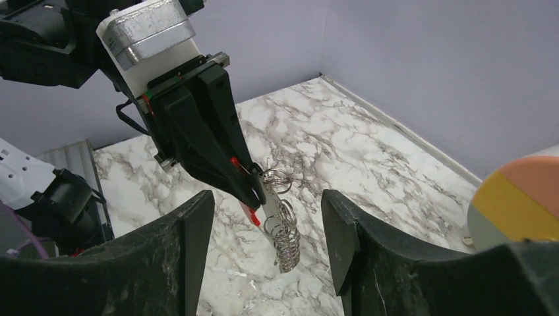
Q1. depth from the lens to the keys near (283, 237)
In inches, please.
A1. That's 9.2 in.

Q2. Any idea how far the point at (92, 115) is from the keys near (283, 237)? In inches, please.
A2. My estimate is 26.2 in.

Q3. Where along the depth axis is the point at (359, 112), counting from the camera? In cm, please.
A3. The camera is 82.8 cm from the point at (359, 112).

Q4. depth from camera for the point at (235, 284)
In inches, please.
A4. 18.6 in from the camera.

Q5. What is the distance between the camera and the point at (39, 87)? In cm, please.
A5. Close to 59.1 cm.

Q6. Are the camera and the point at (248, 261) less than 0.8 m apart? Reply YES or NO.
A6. YES.

